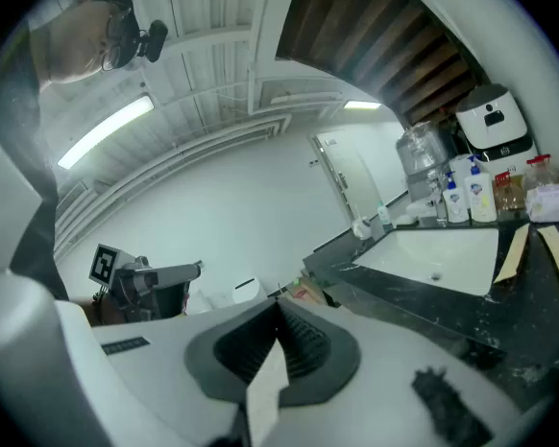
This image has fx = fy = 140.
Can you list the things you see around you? I can see a sink set in a dark countertop, pump bottles, a white appliance, a door, ceiling lights, a person wearing glasses, and a device with a black-and-white square marker.
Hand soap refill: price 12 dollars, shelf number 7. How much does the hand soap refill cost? 12 dollars
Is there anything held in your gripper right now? A pale, flat strip appears to be at the gripper, but it's not clear whether it is being held.
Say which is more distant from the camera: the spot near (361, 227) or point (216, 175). point (216, 175)
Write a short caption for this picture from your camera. A tilted fisheye view of a white-walled room with a sink, a dark countertop and a person at the upper left.
